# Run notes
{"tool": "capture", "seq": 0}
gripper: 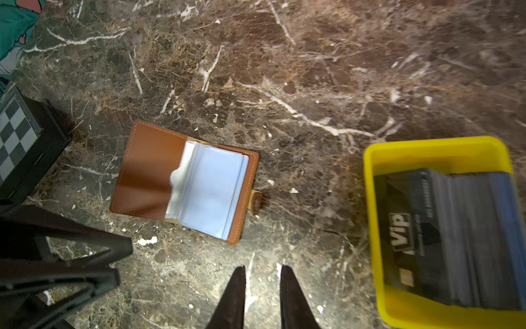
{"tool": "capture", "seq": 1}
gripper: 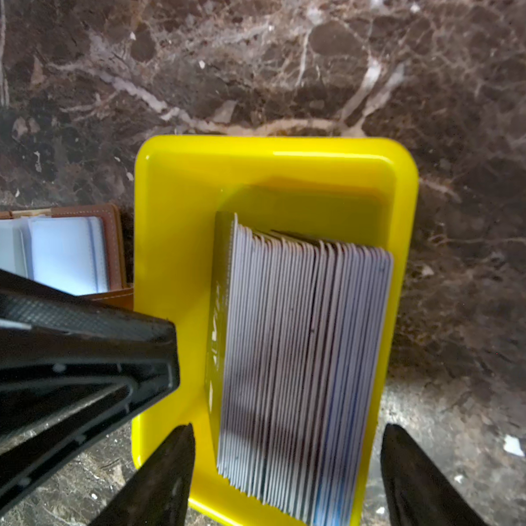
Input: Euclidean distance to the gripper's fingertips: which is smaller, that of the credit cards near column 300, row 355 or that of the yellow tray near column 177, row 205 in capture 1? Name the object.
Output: The credit cards.
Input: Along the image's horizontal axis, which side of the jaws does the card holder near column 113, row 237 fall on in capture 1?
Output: Left.
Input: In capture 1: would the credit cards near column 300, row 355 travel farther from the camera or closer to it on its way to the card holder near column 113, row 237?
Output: Farther.
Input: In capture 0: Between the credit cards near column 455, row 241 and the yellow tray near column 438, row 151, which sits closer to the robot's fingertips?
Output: The credit cards.
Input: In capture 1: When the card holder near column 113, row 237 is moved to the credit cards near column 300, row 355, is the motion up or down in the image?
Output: Down.
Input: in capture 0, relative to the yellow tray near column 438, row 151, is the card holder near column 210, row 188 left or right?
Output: Left.
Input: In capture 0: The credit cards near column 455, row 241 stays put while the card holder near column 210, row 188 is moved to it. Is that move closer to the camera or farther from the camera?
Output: Closer.
